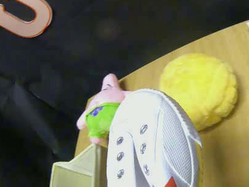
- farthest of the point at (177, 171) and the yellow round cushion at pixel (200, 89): the yellow round cushion at pixel (200, 89)
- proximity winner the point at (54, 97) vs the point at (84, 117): the point at (84, 117)
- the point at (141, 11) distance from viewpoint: 64.5 cm
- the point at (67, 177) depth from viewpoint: 47.6 cm
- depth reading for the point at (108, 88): 71.6 cm
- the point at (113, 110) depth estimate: 58.3 cm
